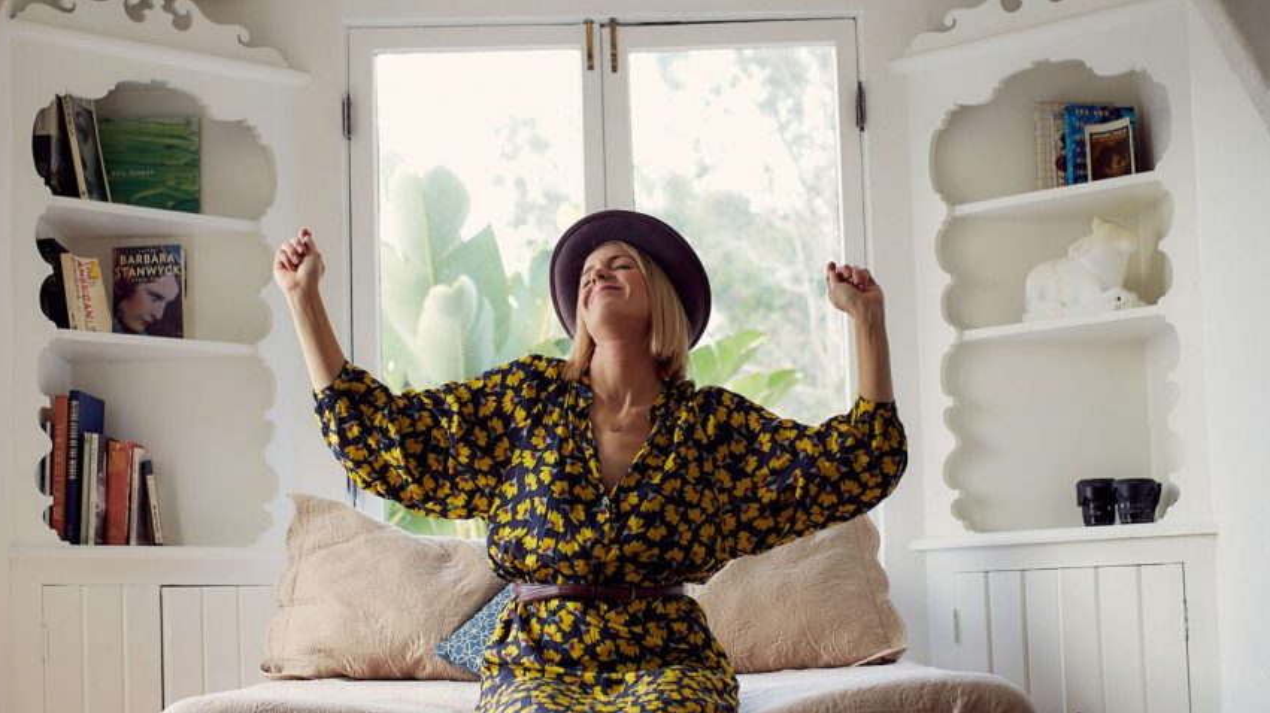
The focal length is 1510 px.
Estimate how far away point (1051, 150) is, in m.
4.00
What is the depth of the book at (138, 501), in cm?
385.2
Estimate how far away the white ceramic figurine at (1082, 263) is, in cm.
382.6
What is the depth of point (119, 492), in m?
3.82
